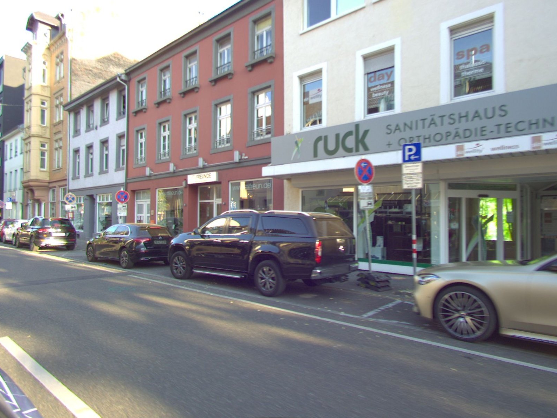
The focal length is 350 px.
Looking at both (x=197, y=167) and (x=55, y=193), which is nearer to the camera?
(x=197, y=167)

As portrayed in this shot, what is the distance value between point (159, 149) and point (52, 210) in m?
17.8

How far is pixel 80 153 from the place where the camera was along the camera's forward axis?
2486 cm

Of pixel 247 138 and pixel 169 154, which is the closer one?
pixel 247 138

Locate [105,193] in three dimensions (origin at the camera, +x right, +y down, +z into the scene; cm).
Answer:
(-1093, -95, 2194)

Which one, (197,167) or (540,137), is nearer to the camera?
(540,137)

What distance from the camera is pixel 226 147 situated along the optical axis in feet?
47.2

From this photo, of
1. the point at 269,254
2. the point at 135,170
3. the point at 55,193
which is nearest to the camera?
the point at 269,254

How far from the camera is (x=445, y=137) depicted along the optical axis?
7775mm

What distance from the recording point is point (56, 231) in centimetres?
1672

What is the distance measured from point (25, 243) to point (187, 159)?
9.19 metres

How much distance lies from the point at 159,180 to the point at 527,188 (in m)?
15.8

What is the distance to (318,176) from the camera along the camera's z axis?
1085 centimetres

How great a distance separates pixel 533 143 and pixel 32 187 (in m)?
33.4

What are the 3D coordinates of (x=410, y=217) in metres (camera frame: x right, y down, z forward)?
(7.45, 0.46, 19.69)

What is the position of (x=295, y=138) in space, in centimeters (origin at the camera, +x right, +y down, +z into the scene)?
(51, -207, 1051)

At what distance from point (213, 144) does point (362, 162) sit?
806cm

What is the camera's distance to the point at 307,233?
6.78 m

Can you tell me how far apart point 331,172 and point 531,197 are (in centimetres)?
605

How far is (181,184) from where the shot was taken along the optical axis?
16536 mm

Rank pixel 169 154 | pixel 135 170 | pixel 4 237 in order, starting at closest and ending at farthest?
pixel 169 154 → pixel 135 170 → pixel 4 237

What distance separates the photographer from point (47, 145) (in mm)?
29233

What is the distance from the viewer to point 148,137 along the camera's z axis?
1866 cm
